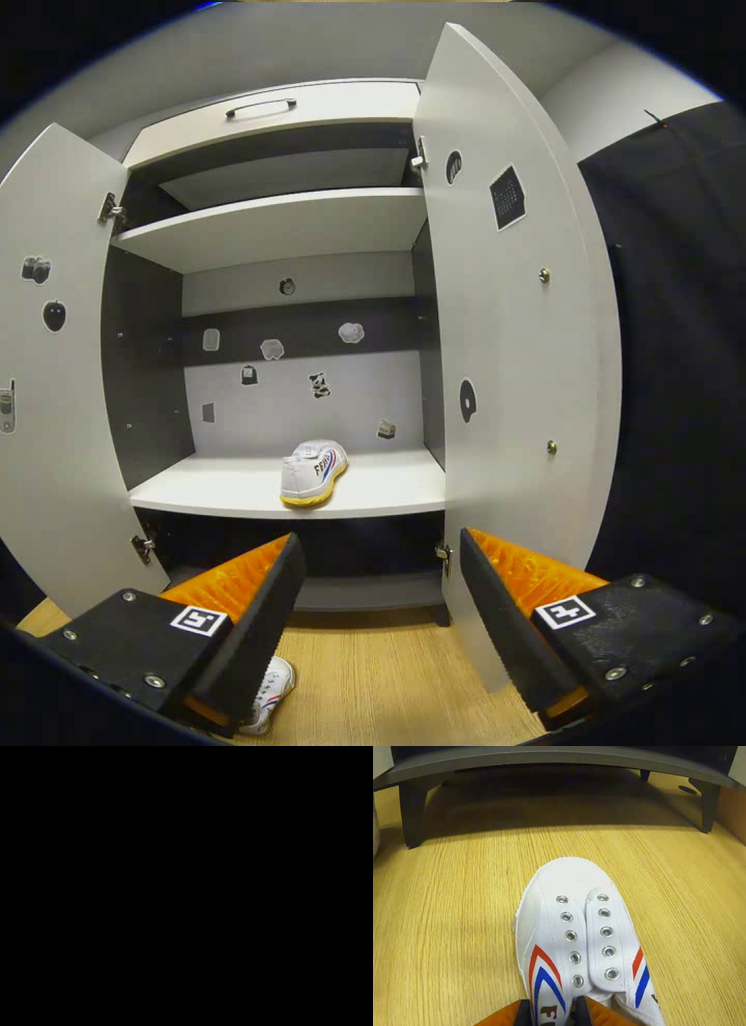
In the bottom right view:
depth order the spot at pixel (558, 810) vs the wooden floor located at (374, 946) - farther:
spot at pixel (558, 810)
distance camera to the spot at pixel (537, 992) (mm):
130
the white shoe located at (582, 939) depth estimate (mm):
150
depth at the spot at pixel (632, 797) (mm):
410
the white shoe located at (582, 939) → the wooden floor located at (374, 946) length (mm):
195
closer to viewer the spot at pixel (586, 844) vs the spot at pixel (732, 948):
spot at pixel (732, 948)
